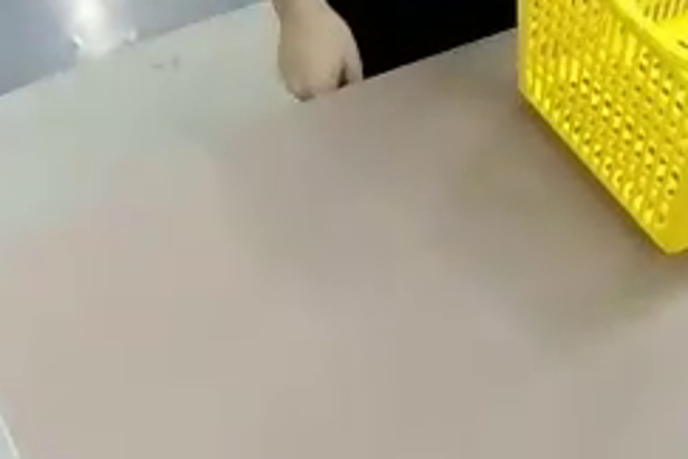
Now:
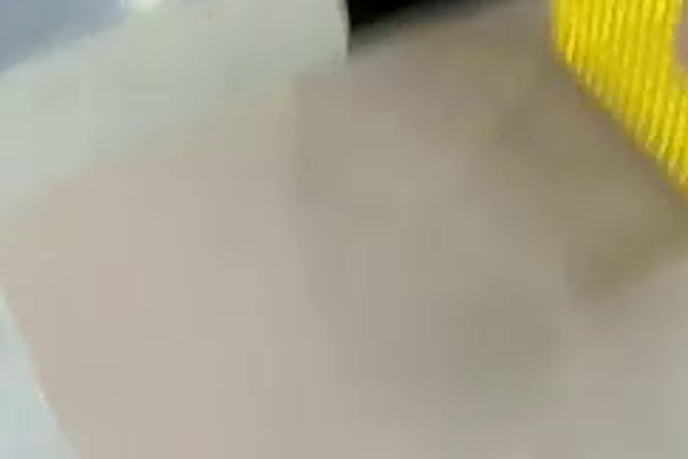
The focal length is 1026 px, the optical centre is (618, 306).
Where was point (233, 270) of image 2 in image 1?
[201, 316]
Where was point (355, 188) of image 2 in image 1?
[322, 242]
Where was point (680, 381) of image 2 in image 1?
[637, 438]
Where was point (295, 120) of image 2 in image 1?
[264, 173]
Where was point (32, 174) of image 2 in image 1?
out of view
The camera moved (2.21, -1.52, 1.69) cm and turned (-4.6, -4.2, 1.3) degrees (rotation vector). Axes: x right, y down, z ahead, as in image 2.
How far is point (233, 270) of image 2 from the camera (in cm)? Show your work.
In image 1: (201, 316)
Lens distortion: too large to triangulate
Estimated depth ≈ 61.0 cm
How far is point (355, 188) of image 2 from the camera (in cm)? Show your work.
In image 1: (322, 242)
Lens distortion: too large to triangulate
Estimated depth ≈ 65.3 cm
